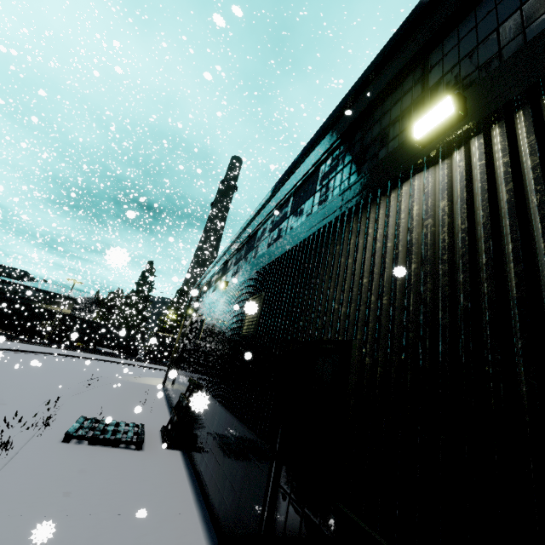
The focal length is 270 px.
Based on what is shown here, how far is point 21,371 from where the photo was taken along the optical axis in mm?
15992

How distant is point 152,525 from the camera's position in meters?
4.50

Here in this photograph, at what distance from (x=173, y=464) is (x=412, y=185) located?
27.3 ft

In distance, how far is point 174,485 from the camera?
19.6 feet

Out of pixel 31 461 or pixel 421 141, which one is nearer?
pixel 421 141

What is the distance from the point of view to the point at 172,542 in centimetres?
420

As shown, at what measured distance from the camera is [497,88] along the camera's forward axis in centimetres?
239

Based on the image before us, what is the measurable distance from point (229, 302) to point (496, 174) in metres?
8.11

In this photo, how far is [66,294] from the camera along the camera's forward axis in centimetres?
4903

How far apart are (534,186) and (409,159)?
1.50 m

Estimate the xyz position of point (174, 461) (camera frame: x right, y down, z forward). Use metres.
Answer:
(-2.64, 5.07, 7.32)

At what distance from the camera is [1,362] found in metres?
17.5

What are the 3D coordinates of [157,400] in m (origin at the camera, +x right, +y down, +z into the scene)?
(-6.29, 7.04, 14.98)

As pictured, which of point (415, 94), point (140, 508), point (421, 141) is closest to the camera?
point (421, 141)

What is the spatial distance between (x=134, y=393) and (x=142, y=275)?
47.5m

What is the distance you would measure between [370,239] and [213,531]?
5.51 meters

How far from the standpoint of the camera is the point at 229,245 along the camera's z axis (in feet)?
41.9

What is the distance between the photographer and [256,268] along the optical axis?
300 inches

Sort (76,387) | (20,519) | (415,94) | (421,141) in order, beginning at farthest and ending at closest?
1. (76,387)
2. (20,519)
3. (415,94)
4. (421,141)

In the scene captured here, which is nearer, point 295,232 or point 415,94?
point 415,94

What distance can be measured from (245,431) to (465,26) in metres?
6.59

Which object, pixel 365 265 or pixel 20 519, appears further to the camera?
pixel 20 519

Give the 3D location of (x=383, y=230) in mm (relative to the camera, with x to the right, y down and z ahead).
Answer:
(1298, -492, 3182)
